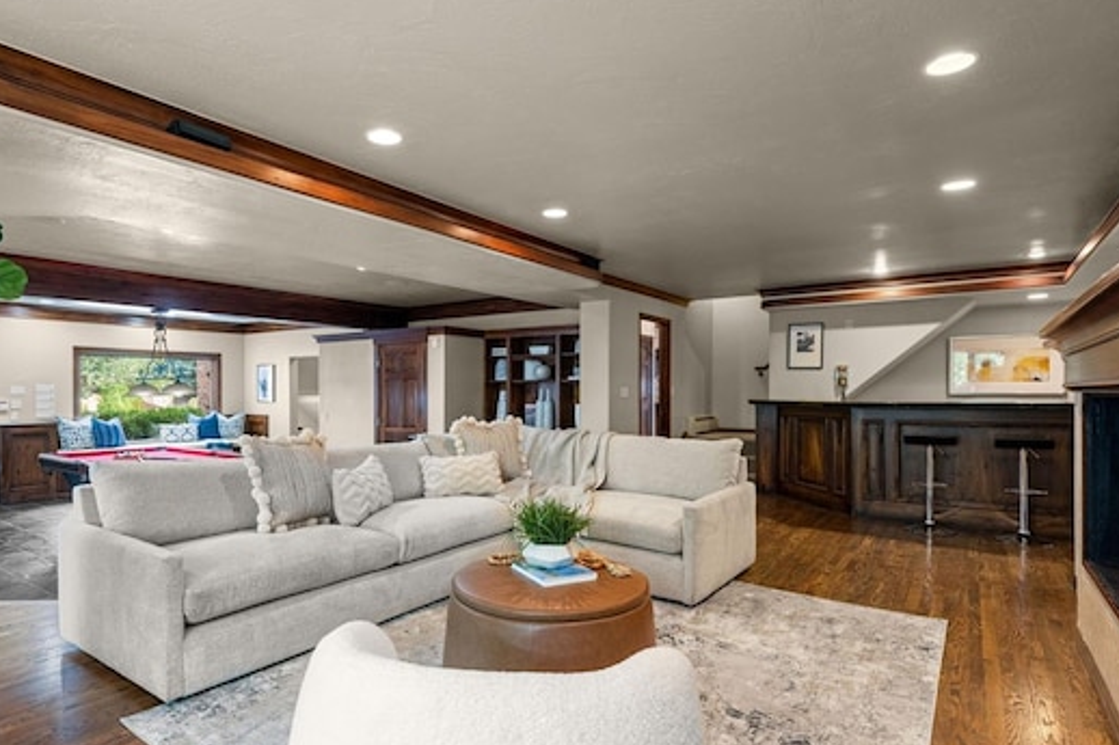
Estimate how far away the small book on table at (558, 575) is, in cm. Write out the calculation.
Edges: (513, 571), (595, 572)
Real size ≈ 32.4 cm
Size in the image = √((595 - 513)² + (572 - 571)²) = 82 px
Focal length ≈ 650 px
Depth = focal length · real size / size in the image = 650 · 32.4 / 82 = 256.8 cm
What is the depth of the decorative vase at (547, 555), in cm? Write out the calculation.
Edges: (520, 554), (574, 557)
Real size ≈ 21.2 cm
Size in the image = √((574 - 520)² + (557 - 554)²) = 54 px
Depth = focal length · real size / size in the image = 650 · 21.2 / 54 = 255.2 cm
